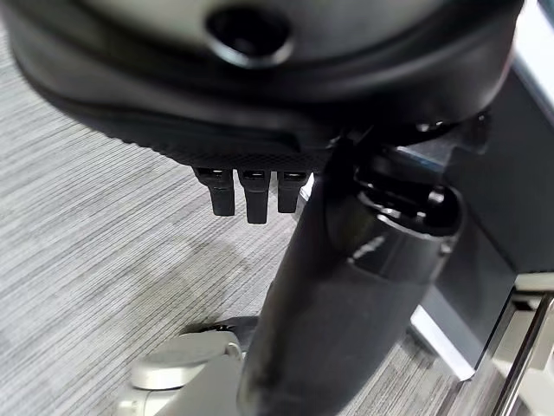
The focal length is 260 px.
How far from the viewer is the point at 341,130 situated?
0.064 metres

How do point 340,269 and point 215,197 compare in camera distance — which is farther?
point 215,197

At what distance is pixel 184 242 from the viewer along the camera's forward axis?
60.1 centimetres

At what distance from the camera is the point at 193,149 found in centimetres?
7.5

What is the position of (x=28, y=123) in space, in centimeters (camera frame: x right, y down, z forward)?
(-55.2, -20.0, 55.2)

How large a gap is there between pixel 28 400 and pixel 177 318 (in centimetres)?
28.5

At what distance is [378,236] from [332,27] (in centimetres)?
4.6

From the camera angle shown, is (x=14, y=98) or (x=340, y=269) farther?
(x=14, y=98)

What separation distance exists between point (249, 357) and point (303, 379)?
2.8cm

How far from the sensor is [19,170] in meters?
0.533

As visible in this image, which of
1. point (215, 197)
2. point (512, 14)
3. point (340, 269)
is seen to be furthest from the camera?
point (215, 197)

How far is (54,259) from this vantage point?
52.3 cm

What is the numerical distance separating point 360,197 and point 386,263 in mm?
18

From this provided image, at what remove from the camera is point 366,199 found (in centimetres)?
6.8

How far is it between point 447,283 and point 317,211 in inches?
24.97

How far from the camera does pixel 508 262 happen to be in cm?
66.5

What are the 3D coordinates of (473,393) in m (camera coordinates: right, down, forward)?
(0.535, 0.510, 0.765)

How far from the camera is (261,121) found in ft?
0.203

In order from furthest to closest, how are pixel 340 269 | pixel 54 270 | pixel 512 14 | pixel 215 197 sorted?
pixel 54 270 > pixel 215 197 > pixel 340 269 > pixel 512 14

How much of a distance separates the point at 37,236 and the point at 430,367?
0.997 metres

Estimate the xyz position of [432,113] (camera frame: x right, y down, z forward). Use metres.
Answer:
(0.032, -0.023, 0.060)

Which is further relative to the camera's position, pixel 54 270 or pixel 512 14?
pixel 54 270

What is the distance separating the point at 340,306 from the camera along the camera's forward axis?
7.8 centimetres
